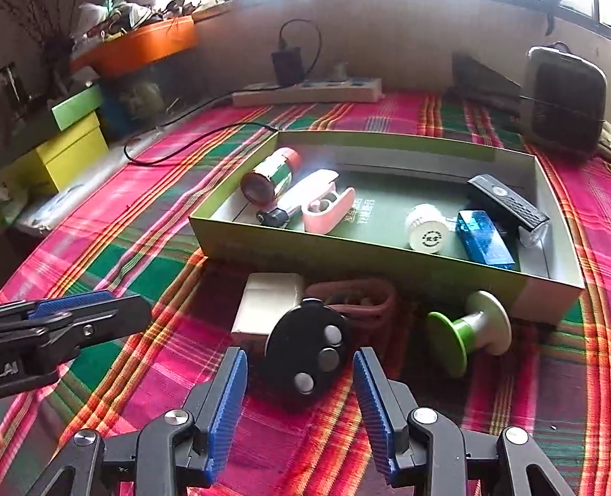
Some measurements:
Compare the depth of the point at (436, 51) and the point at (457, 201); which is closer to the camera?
The point at (457, 201)
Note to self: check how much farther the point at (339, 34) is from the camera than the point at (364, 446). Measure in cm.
Roughly 36.9 centimeters
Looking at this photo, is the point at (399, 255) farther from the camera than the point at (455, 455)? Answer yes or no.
Yes
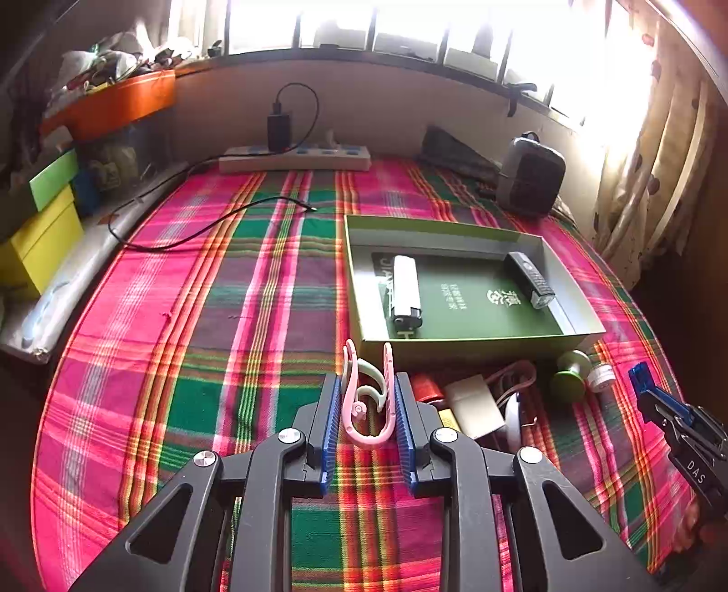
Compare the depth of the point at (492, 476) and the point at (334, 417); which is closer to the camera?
The point at (492, 476)
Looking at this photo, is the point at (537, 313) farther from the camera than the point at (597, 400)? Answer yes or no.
Yes
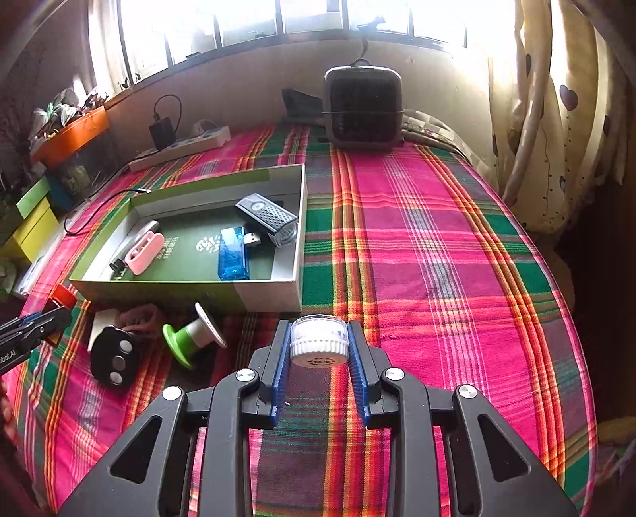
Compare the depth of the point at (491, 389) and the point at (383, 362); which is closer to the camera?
The point at (383, 362)
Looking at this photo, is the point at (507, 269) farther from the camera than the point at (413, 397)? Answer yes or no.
Yes
